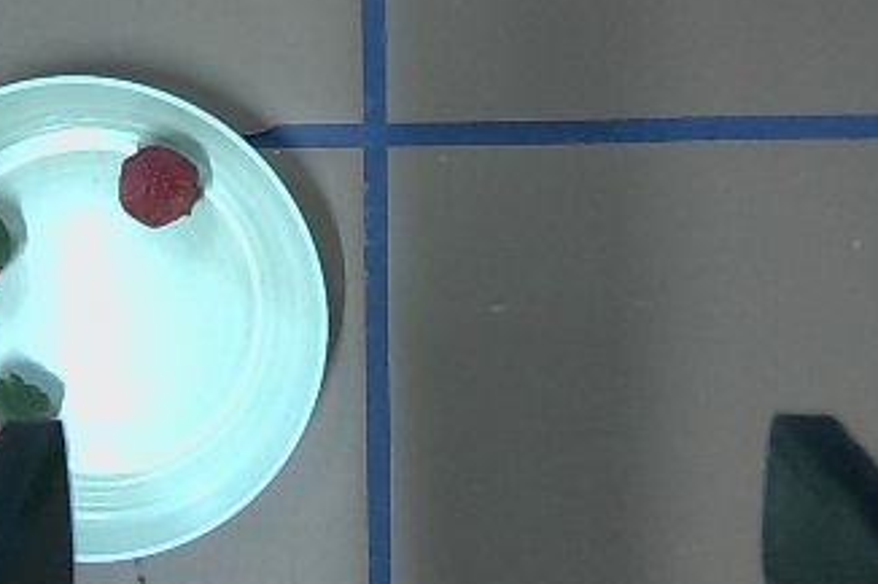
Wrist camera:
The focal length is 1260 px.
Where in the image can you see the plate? (181, 380)
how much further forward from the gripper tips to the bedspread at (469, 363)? not in frame
